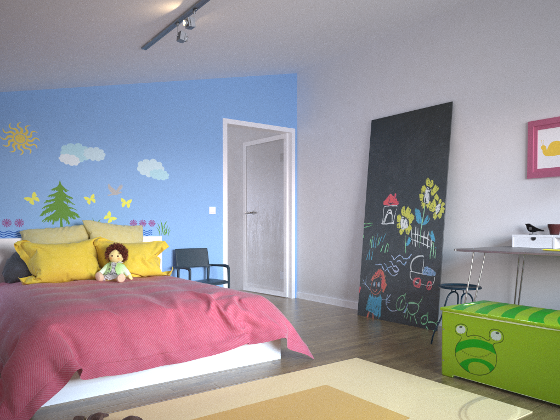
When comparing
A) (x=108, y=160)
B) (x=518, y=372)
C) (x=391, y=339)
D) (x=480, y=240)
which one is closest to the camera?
(x=518, y=372)

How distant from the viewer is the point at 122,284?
12.2 feet

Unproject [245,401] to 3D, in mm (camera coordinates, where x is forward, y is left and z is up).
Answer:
(2466, 179, -993)

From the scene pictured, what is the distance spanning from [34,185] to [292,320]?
2.66 m

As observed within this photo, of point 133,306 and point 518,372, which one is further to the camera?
point 133,306

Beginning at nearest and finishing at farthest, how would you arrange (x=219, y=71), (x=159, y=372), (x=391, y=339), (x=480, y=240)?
(x=159, y=372) < (x=391, y=339) < (x=480, y=240) < (x=219, y=71)

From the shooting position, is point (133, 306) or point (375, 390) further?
point (133, 306)

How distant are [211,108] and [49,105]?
1667mm

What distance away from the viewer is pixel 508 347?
8.54 feet

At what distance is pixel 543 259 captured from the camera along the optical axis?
12.1ft

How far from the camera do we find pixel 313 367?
3.10 m

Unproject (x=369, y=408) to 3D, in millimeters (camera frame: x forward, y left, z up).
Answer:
(2375, -446, -989)

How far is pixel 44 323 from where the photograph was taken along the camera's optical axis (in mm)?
2499

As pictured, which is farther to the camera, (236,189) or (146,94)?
(236,189)

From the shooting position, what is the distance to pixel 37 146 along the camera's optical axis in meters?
4.39

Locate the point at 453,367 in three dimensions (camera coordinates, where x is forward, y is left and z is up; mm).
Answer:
(2866, -1040, -942)

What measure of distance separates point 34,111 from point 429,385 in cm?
395

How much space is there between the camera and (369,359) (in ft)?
10.7

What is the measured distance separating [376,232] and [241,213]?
2.80m

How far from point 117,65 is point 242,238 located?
11.7ft

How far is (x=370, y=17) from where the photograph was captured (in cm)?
412

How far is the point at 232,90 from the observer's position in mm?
5625

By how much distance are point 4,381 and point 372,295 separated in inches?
132
